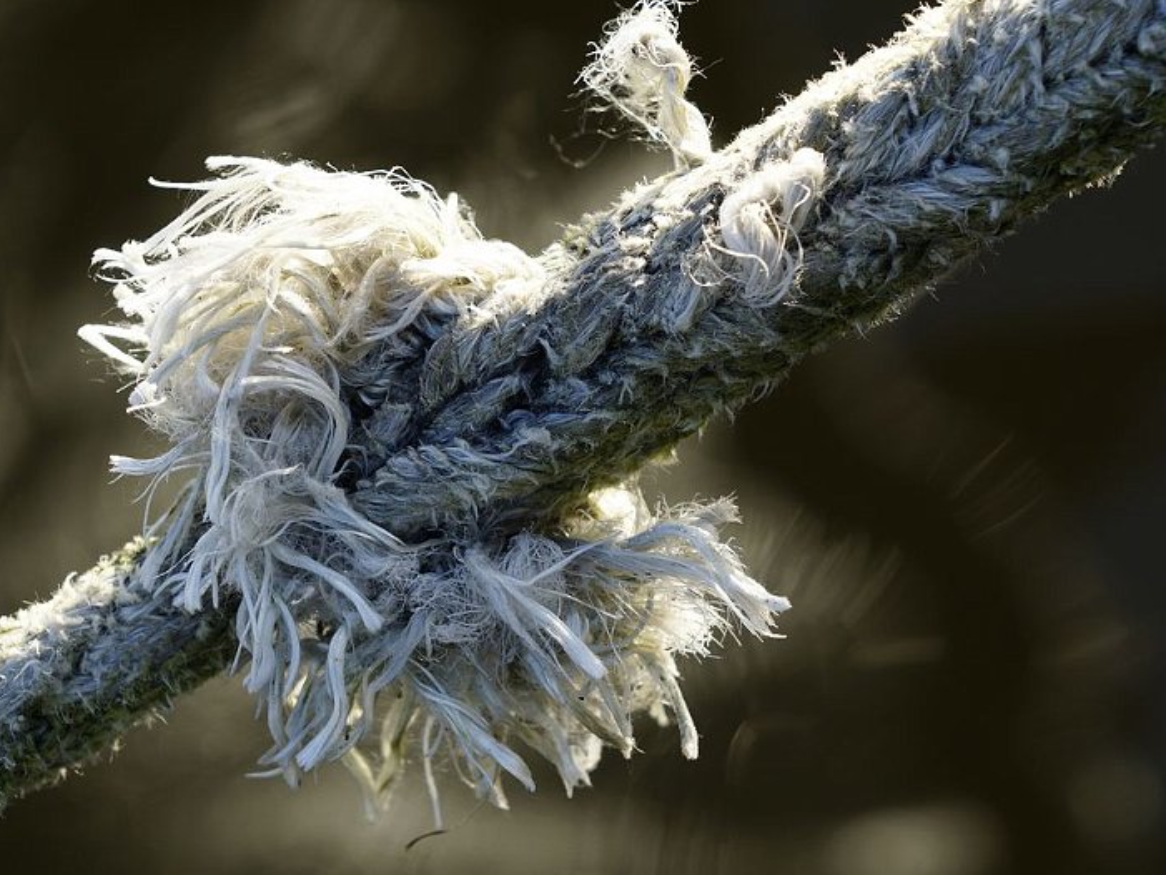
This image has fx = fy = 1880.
### From the camera, how far is the frayed rope at (295, 469)? Give it in centimeters. No need to be exact. Number only.
20

### nearer the camera? the point at (972, 167) or the point at (433, 681)
point at (972, 167)

### Tell me the distance between the camera and the point at (390, 403). Give it in centimeters. No need to be exact. Number only.
21

### Please tell me the depth of the point at (702, 330) as seen from the camera. Give it in centimeters. No need to be exact. Number only.
19

### how far away is the point at (972, 167) from the point at (390, 403)
Give it in centimeters. No need to be exact. Number only.
7

